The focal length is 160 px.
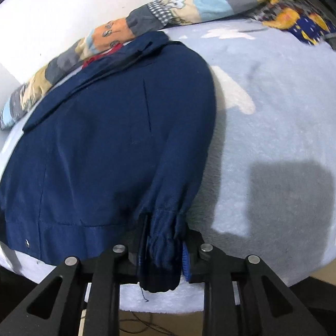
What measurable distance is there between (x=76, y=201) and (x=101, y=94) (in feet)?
0.567

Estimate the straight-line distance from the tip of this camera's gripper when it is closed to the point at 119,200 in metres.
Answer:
0.040

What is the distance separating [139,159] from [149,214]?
57 millimetres

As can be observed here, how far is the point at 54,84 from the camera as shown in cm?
57.6

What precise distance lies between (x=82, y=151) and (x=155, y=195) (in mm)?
121

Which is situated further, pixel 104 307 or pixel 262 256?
pixel 262 256

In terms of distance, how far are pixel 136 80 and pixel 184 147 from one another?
156mm

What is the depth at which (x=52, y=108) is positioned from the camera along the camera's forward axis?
0.290 metres

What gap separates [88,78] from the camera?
0.287m

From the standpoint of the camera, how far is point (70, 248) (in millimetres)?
134

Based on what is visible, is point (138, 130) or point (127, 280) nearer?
point (127, 280)

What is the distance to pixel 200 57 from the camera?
0.194 meters

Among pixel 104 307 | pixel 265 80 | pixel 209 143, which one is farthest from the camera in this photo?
pixel 265 80

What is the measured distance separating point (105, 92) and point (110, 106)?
5.0 centimetres

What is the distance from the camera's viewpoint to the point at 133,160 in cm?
14.8

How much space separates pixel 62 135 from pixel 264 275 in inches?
10.71

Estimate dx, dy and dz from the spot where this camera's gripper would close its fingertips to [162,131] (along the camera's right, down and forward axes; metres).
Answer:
(0.001, -0.079, 0.024)

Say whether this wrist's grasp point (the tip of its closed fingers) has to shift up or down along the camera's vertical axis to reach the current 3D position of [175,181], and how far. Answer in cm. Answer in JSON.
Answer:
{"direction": "up", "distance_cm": 3.4}

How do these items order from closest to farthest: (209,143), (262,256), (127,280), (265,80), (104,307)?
(104,307) → (127,280) → (262,256) → (209,143) → (265,80)

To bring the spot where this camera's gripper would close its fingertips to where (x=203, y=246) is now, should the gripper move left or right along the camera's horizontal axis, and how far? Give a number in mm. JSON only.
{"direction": "right", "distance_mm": 27}

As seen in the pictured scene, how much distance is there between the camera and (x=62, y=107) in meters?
0.266

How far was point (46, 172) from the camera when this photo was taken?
0.629 ft

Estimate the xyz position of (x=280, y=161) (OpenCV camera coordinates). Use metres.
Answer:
(0.094, -0.007, 0.109)

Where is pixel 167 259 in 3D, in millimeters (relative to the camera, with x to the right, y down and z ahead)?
(0, 51, 79)

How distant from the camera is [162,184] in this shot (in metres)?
0.119

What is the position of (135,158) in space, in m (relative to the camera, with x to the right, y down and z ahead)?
(-0.031, -0.009, 0.149)
